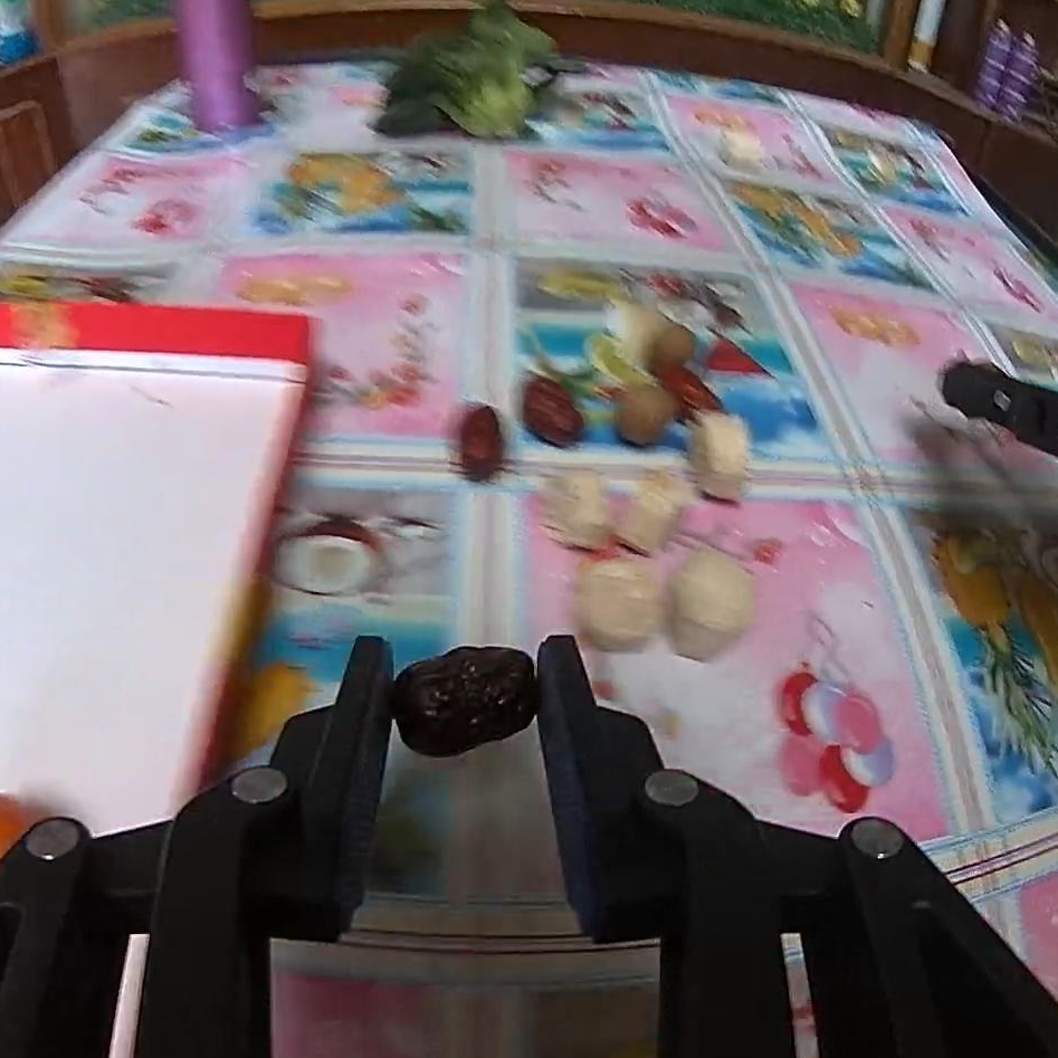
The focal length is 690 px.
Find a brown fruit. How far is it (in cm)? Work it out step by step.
Position in the image: (551, 412)
Edge pixels: (524, 385), (578, 439)
Apparent size = √((578 - 524)² + (439 - 385)²) = 76 px
Actual size ≈ 2.7 cm
Depth = focal length · actual size / apparent size = 690 · 2.7 / 76 = 24.5 cm
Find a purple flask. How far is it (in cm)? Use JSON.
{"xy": [228, 99], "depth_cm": 45.2}
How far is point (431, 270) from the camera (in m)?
0.314
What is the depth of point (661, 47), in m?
1.095
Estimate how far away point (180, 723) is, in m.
0.161
